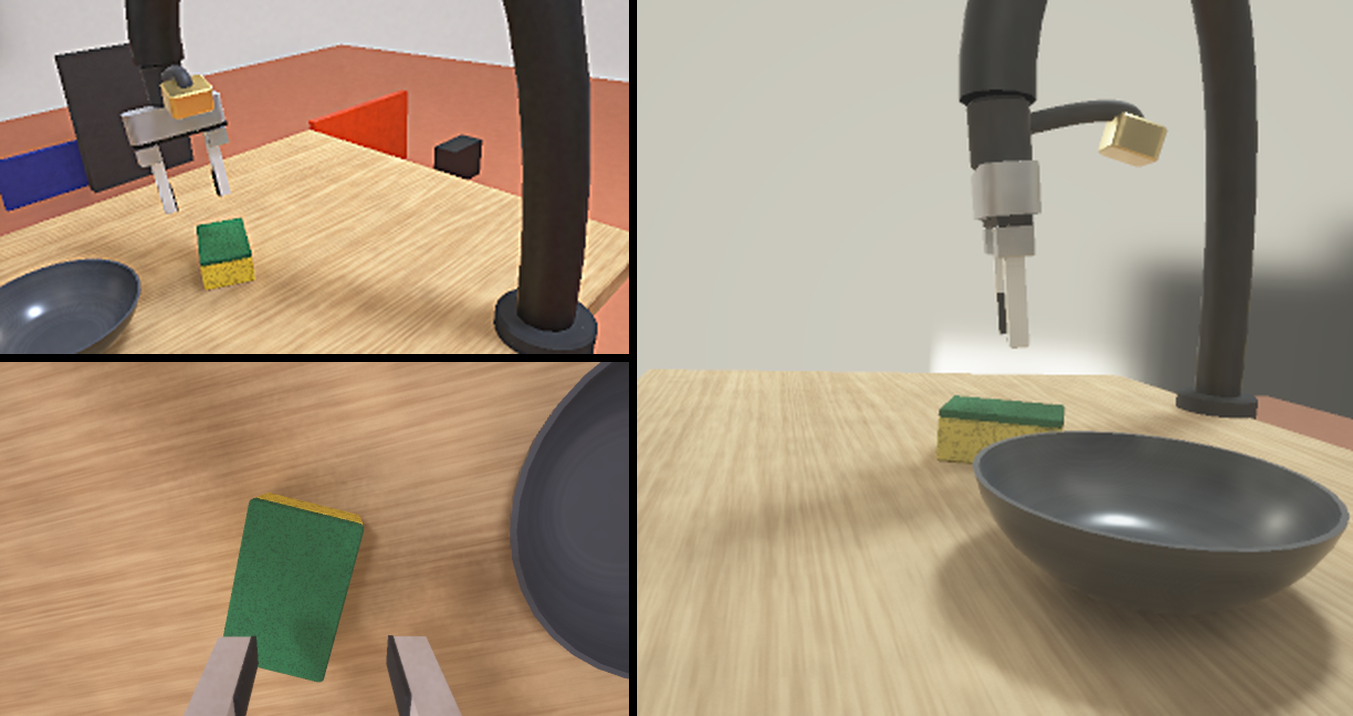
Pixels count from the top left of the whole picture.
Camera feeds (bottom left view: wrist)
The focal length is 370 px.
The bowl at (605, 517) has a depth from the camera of twenty-one centimetres.
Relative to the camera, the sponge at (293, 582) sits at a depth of nineteen centimetres.
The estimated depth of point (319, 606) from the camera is nineteen centimetres.
